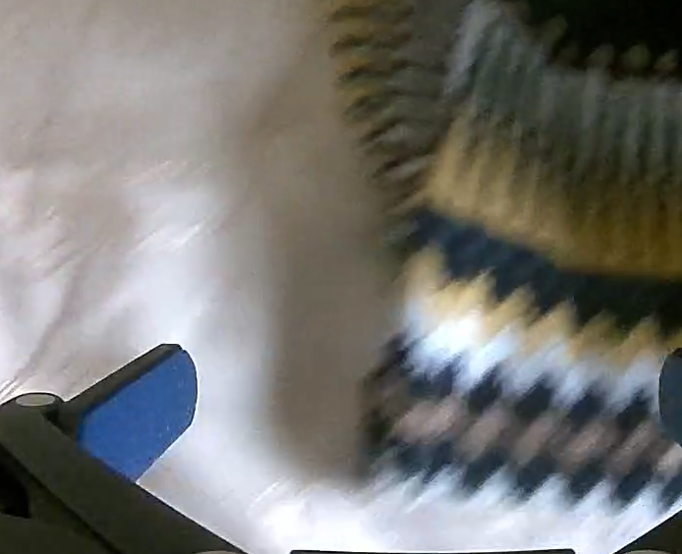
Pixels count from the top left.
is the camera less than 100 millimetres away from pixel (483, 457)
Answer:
no
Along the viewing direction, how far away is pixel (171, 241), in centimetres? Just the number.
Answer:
22.1
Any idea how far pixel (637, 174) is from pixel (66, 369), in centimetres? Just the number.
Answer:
20.3
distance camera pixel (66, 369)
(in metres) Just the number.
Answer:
0.200
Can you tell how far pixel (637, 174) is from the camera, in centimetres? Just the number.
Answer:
24.9
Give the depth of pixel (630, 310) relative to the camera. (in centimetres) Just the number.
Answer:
22.9
